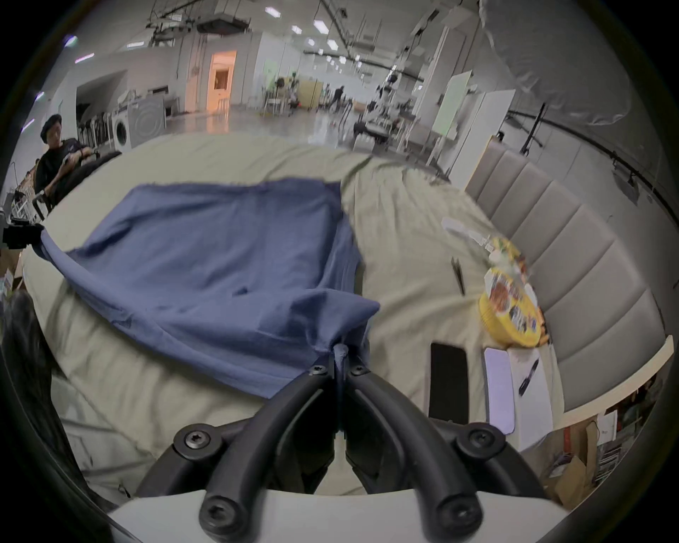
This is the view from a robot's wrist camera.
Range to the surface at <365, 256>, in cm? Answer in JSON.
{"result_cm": 36.7}
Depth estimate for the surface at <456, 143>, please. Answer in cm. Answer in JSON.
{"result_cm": 267.6}
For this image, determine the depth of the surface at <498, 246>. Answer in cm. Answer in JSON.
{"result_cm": 47.5}
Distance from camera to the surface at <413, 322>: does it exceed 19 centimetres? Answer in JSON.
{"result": true}
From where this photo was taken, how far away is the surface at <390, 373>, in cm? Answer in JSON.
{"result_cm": 23.2}
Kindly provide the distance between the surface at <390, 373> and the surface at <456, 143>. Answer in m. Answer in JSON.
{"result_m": 3.950}
